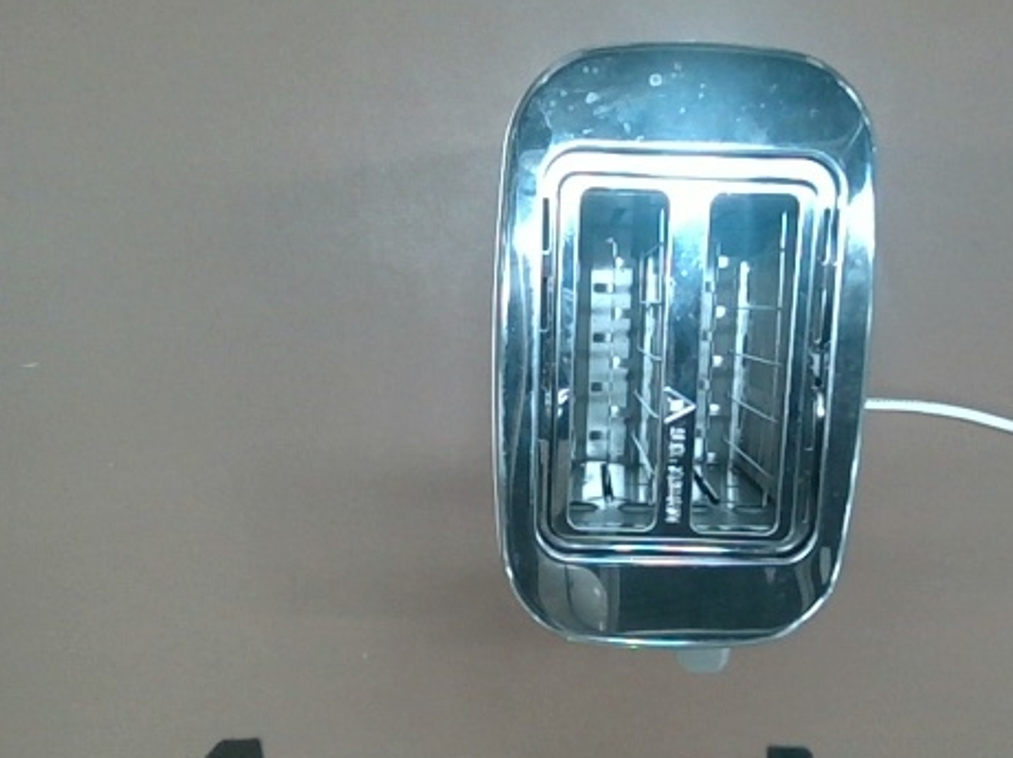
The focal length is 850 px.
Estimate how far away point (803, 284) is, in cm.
35.0
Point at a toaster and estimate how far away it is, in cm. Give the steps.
Pixel: (684, 99)
Edge pixels: (671, 647), (692, 45)
Apparent size = √((692 - 671)² + (647 - 45)²) = 602 px
Physical size ≈ 24.7 cm
Distance from the camera = focal length · physical size / apparent size = 850 · 24.7 / 602 = 34.9 cm
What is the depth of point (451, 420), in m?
0.540
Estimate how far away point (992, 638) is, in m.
0.566
